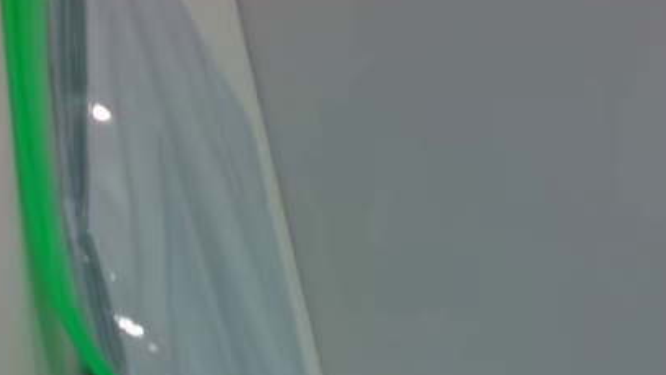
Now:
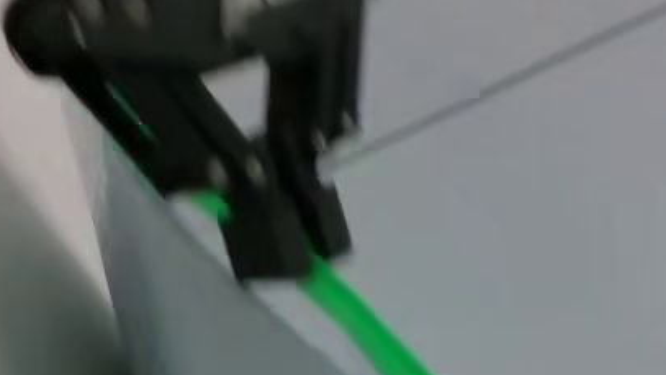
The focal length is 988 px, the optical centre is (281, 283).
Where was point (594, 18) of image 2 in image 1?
out of view
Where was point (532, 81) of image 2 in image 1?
out of view
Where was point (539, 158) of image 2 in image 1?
out of view
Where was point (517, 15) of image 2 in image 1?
out of view
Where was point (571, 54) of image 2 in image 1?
out of view
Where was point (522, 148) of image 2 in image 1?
out of view
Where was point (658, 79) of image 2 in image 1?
out of view
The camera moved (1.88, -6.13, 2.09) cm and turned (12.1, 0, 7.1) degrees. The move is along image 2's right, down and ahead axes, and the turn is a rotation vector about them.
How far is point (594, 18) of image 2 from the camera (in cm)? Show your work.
Same point in image 1: out of view, so can't triangulate
Depth ~ 51.5 cm
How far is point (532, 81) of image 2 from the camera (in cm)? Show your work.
Same point in image 1: out of view, so can't triangulate
Depth ~ 52.0 cm
